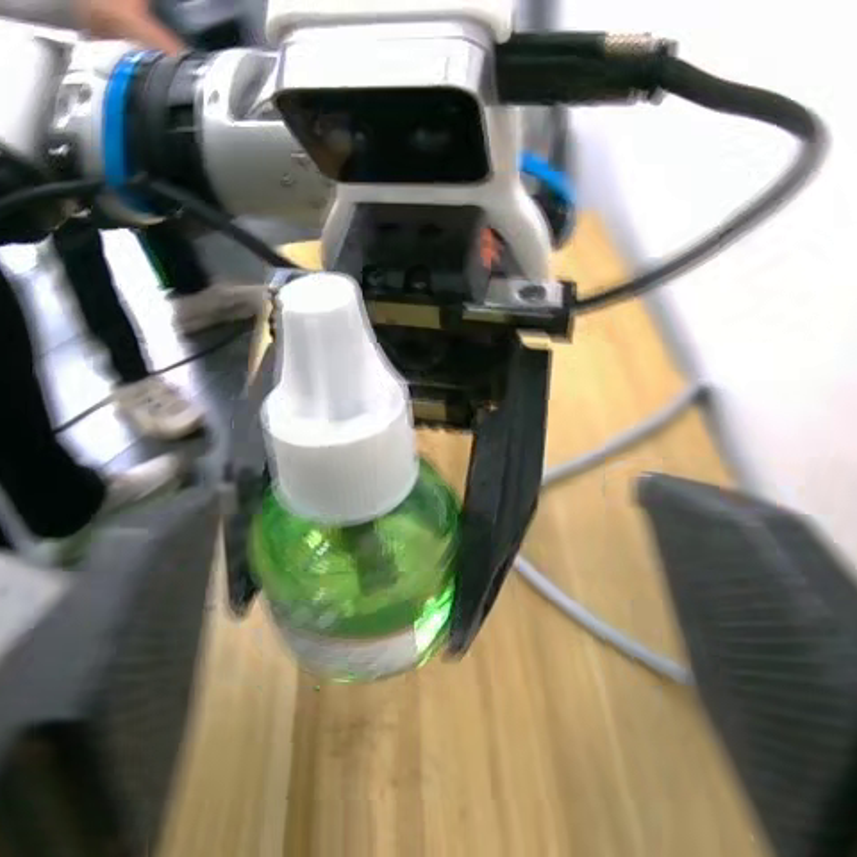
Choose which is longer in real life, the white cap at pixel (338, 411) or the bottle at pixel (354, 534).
The bottle

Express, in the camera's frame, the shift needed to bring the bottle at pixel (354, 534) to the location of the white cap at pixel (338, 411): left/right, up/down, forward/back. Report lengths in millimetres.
Left 2 millimetres; up 21 millimetres; back 8 millimetres

